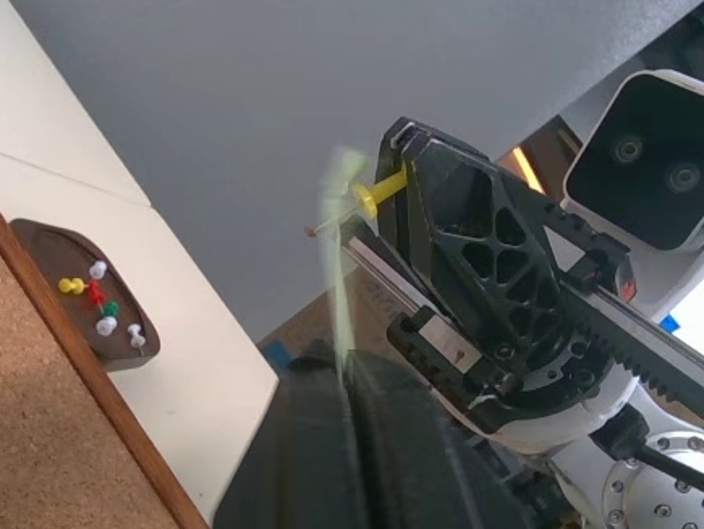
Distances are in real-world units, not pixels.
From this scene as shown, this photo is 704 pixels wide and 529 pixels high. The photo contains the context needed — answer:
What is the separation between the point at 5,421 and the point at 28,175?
0.784 feet

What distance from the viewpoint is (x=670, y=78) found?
0.189m

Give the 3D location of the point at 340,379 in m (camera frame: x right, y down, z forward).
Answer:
(-0.002, 0.016, 0.086)

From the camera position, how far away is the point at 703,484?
0.733 ft

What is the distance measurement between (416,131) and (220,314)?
45.4 centimetres

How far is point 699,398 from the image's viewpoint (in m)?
0.147

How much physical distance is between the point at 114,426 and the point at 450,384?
155 millimetres

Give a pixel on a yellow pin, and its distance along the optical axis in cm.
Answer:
[379,191], 12.9 cm

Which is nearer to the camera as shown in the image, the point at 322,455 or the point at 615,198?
the point at 322,455

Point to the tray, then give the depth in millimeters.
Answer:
(33, 232), 313 millimeters

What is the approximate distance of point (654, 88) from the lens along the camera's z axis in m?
0.190

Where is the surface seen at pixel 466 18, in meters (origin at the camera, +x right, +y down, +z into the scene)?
(0.134, -0.290, 0.798)

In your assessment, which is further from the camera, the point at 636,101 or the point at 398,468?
the point at 636,101

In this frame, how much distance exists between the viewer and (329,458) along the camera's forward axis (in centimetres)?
6.5

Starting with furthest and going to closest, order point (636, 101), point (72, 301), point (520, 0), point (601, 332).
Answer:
point (520, 0)
point (72, 301)
point (636, 101)
point (601, 332)

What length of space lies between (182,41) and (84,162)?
0.264 m

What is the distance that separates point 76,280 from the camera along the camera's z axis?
1.021 ft

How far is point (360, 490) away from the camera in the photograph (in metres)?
0.063

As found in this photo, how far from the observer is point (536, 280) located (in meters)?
0.147
